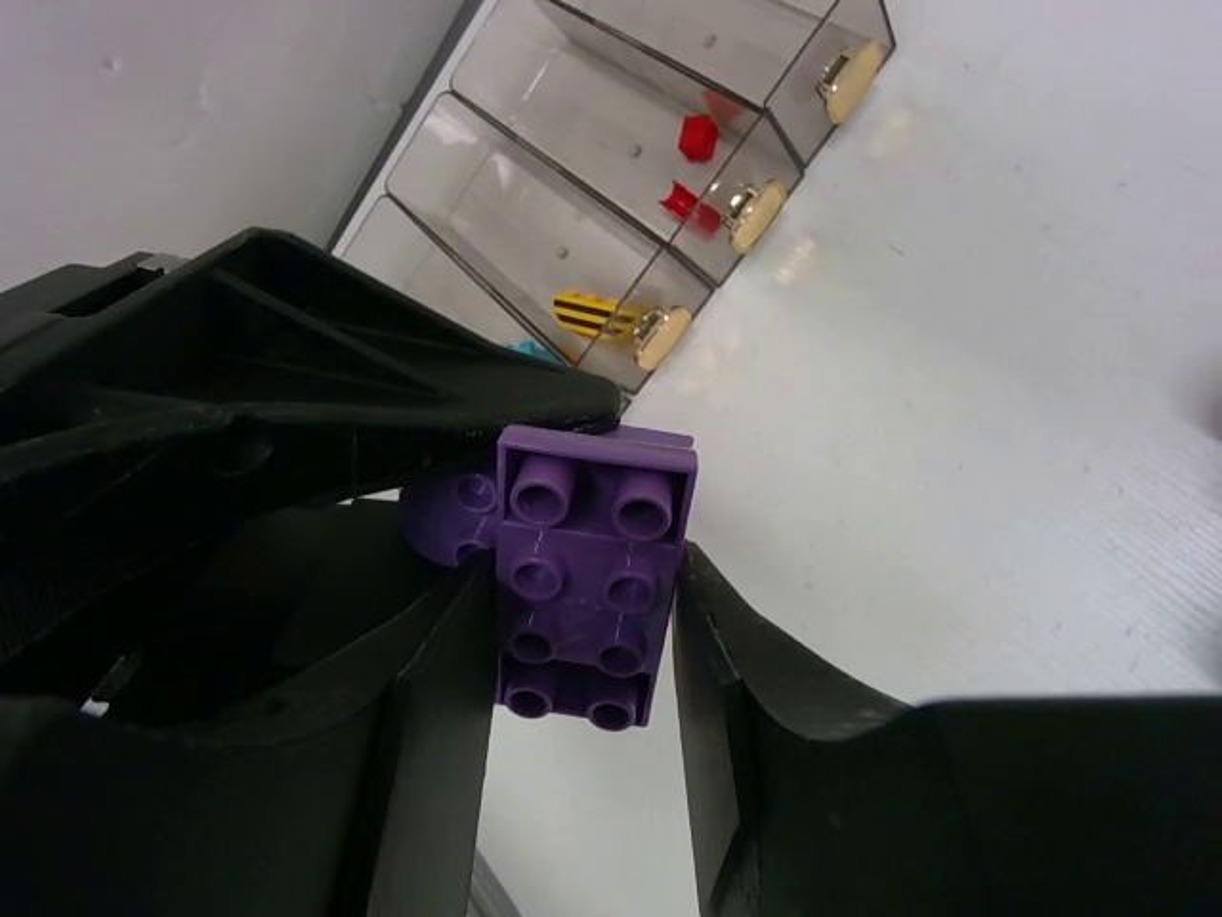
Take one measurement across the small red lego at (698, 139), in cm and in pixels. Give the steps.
Actual size: about 2.6 cm
Endpoints: (694, 161), (703, 115)
Apparent size = sqrt((703 - 694)^2 + (161 - 115)^2) = 47 px
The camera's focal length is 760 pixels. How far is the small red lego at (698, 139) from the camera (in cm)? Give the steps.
Distance = focal length * actual size / apparent size = 760 * 2.6 / 47 = 42.0 cm
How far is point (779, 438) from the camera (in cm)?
40.1
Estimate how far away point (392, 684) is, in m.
0.08
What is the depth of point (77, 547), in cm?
8.9
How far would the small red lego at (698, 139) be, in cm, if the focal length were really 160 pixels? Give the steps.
Distance = focal length * actual size / apparent size = 160 * 2.6 / 47 = 8.9 cm
